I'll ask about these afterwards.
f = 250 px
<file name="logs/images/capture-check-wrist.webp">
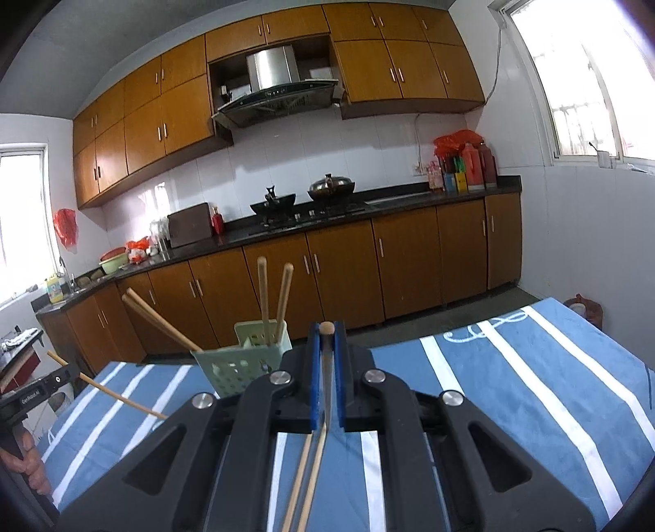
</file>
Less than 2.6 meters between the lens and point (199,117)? Yep.
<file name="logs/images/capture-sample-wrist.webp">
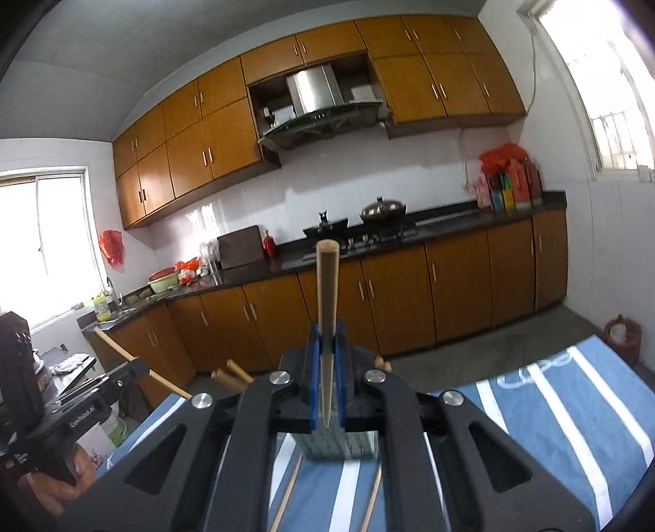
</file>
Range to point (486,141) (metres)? I'd say 1.58 meters.
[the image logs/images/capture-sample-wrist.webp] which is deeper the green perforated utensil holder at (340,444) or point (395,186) Point (395,186) lies farther out.
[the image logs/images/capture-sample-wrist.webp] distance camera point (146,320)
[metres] It's 1.43 meters away.
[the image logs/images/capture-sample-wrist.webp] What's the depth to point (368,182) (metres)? About 1.81 meters.
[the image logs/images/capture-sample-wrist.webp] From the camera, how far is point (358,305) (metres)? 1.46 meters, roughly.
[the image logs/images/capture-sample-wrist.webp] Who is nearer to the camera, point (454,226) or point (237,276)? Point (454,226) is closer.
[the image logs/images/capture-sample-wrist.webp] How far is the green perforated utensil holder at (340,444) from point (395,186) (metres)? roughly 1.79 meters
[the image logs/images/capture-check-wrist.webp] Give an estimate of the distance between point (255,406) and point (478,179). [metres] Roughly 1.93 meters in a straight line.
